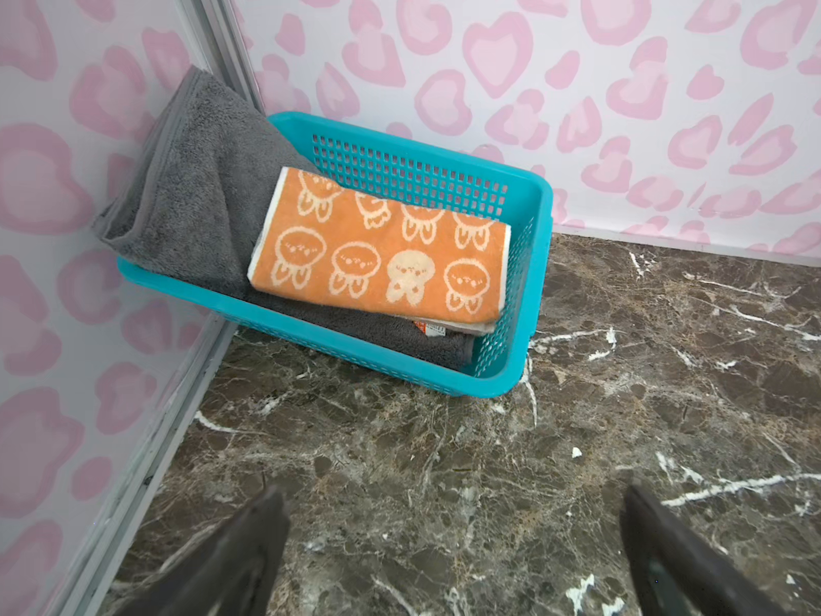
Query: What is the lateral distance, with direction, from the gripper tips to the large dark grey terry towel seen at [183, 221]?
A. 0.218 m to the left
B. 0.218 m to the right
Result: A
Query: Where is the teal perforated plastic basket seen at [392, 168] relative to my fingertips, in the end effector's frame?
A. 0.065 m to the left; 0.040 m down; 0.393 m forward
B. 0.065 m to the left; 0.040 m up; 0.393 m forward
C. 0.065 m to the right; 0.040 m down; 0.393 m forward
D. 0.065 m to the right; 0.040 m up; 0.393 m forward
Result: B
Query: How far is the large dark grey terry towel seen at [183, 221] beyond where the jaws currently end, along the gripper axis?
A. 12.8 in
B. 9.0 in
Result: B
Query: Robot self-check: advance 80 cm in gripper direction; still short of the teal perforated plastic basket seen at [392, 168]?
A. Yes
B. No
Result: B
